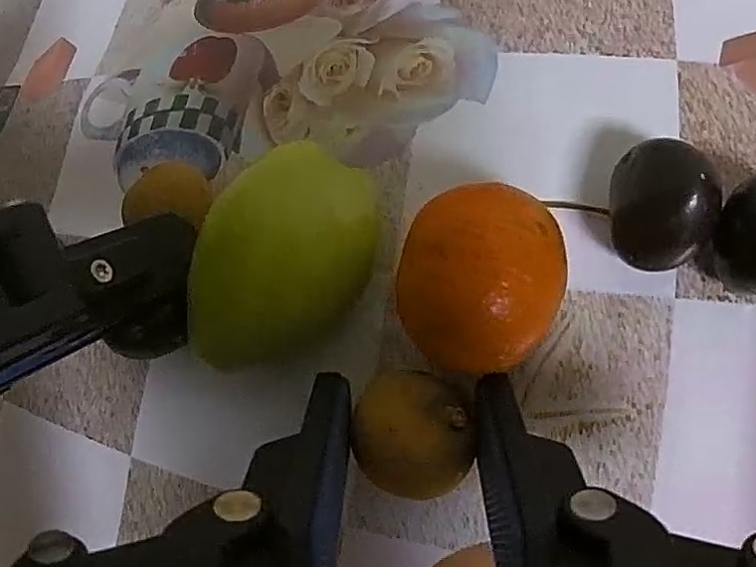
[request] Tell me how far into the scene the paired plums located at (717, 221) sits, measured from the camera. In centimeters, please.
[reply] approximately 11 cm
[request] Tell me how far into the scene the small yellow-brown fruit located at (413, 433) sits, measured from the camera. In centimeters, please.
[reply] approximately 11 cm
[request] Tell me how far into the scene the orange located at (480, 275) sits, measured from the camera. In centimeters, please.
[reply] approximately 11 cm
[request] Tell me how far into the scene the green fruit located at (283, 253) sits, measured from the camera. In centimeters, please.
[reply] approximately 12 cm
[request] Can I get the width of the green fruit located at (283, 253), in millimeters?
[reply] approximately 37 mm
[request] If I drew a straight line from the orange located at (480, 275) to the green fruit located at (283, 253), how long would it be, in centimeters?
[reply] approximately 4 cm
